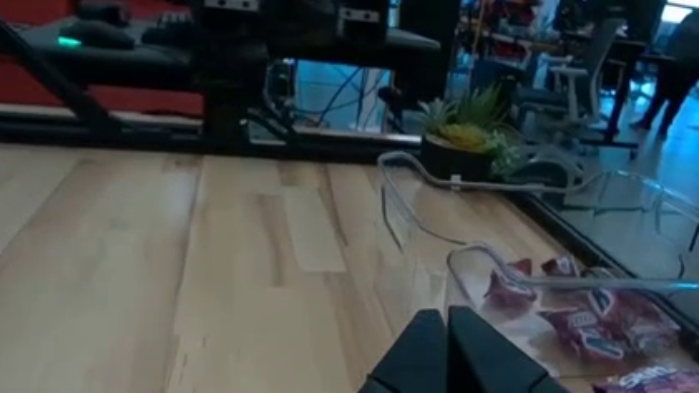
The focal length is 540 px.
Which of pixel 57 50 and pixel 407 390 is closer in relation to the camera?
pixel 407 390

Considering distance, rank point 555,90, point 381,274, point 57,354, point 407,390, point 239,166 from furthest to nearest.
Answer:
point 555,90 > point 239,166 > point 381,274 > point 57,354 > point 407,390

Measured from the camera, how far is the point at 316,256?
1.599ft

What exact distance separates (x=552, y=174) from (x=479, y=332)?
684mm

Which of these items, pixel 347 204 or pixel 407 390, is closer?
pixel 407 390

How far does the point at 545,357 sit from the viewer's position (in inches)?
14.71

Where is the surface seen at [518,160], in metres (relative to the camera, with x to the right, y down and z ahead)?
(0.226, -0.048, 0.712)

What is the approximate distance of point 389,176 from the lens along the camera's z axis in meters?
0.719

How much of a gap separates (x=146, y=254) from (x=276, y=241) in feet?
0.371

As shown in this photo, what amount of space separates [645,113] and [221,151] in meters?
4.542

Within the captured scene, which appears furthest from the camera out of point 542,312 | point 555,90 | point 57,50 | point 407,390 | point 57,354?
point 555,90

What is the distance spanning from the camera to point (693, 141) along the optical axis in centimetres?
453.0

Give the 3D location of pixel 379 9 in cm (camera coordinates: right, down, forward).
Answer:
(3.0, -18.3, 54.4)

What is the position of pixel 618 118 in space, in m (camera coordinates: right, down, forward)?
(2.132, -0.616, 4.210)

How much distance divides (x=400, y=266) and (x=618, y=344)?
7.59 inches

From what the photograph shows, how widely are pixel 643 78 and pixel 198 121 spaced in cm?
445.2

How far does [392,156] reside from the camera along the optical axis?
0.766m

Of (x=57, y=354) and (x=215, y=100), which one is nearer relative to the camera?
(x=57, y=354)

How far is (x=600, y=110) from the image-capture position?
4.112 meters

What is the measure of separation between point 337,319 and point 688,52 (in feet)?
15.313

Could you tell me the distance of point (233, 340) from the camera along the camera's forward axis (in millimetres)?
360

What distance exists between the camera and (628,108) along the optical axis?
443.5 cm

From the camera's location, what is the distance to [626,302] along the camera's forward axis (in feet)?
1.355
